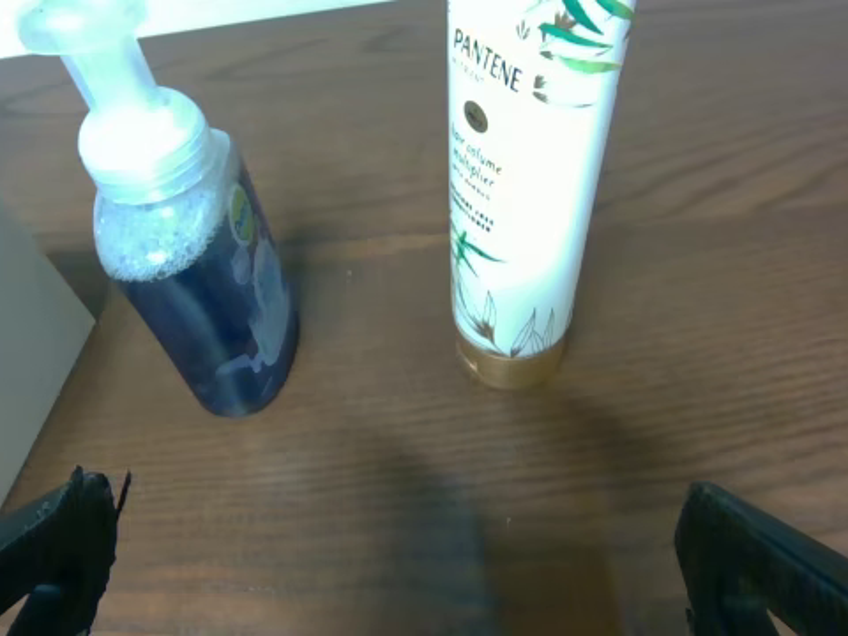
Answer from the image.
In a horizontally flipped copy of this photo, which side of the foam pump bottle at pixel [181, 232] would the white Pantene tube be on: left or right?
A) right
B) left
B

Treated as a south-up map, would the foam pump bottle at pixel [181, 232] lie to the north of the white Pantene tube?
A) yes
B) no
A

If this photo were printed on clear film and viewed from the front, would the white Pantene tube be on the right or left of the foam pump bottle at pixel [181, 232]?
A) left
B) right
B

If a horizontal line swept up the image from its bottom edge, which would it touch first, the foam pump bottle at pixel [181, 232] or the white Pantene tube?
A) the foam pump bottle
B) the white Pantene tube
A

